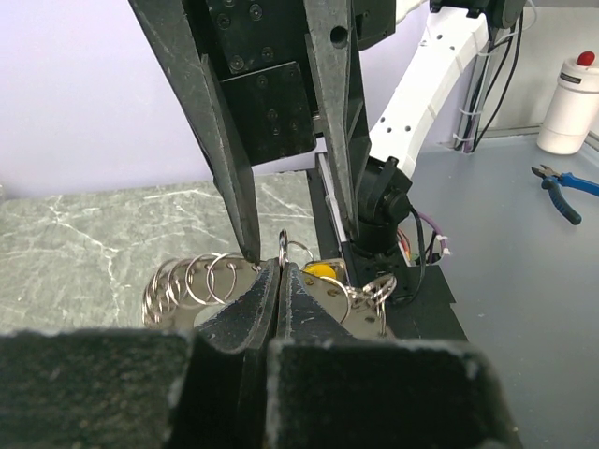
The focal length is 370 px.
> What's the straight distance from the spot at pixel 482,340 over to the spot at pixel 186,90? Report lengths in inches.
16.3 in.
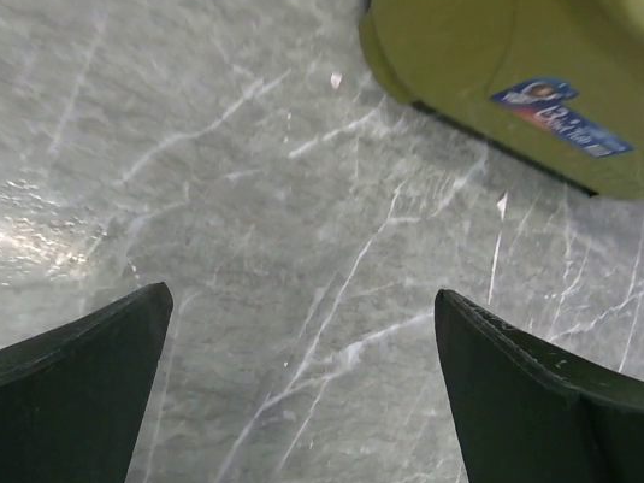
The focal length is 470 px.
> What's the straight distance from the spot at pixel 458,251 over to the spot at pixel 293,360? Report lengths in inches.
6.2 in.
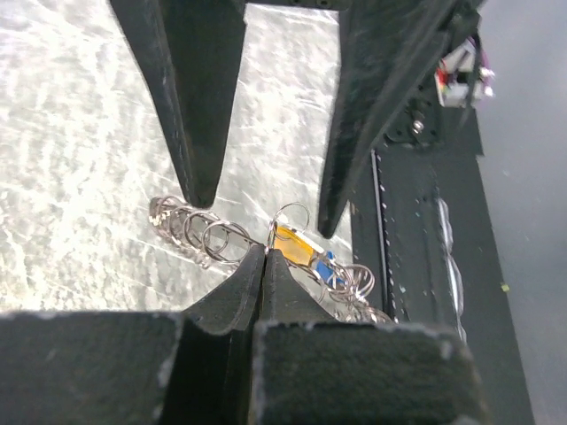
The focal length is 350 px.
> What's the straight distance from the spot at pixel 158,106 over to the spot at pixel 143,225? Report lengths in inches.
11.8 in.
